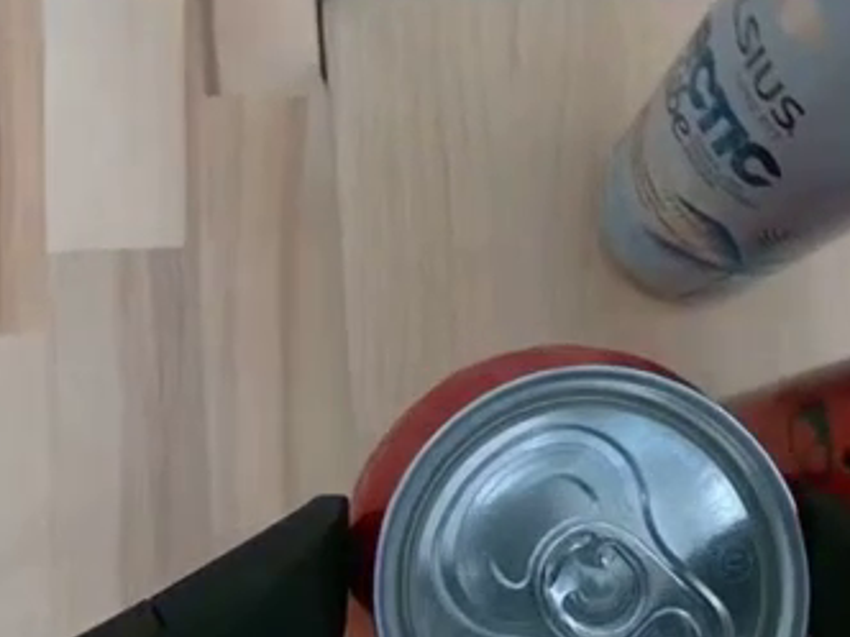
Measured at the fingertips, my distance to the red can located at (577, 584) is 1.0cm.
